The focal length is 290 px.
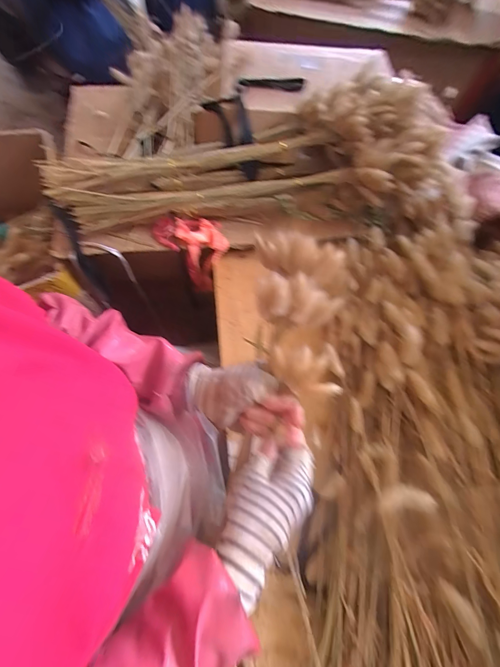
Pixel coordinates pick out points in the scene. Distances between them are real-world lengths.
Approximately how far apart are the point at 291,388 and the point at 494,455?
241 millimetres

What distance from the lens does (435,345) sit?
385 millimetres

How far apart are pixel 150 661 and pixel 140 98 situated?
32.21 inches

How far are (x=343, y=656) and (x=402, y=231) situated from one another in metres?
0.581

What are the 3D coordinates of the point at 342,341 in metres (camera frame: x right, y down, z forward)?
(0.136, 0.012, 0.430)

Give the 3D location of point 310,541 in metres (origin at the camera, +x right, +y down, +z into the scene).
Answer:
(0.076, 0.259, 0.366)

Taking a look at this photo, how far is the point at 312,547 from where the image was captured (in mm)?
363

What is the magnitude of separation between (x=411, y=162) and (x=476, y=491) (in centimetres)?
44.0

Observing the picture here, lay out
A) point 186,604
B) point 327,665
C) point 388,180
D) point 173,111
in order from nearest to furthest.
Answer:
point 186,604 < point 327,665 < point 388,180 < point 173,111

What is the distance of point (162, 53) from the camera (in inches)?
23.91

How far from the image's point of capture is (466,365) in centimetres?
37.7

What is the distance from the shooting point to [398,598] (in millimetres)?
284

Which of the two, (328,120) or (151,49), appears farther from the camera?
(151,49)

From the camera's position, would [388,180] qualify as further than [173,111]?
No

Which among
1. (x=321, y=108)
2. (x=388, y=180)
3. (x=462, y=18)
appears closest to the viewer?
(x=388, y=180)

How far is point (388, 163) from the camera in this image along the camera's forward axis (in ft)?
1.499

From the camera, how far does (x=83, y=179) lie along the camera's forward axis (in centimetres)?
46.4

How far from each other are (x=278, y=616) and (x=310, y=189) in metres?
0.626

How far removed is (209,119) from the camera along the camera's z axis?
1.871ft

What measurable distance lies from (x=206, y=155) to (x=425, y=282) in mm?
387

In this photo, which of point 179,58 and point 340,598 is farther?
point 179,58

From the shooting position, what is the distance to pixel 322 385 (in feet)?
0.977

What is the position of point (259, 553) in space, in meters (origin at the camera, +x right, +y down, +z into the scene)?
(0.008, 0.187, 0.249)
